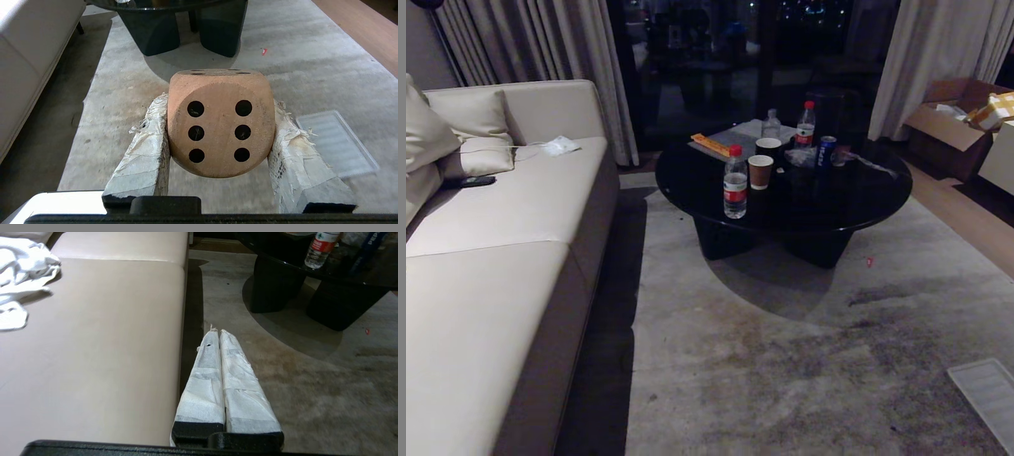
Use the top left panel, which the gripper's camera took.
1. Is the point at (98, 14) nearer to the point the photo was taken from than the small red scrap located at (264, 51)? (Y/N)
N.
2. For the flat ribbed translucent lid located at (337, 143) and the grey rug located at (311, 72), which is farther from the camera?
grey rug
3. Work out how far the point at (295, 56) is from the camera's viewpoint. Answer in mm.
1093
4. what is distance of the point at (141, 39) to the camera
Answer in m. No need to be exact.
1.12
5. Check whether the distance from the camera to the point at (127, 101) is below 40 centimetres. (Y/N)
N.
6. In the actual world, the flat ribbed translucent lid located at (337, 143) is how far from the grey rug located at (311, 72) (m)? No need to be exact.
0.41
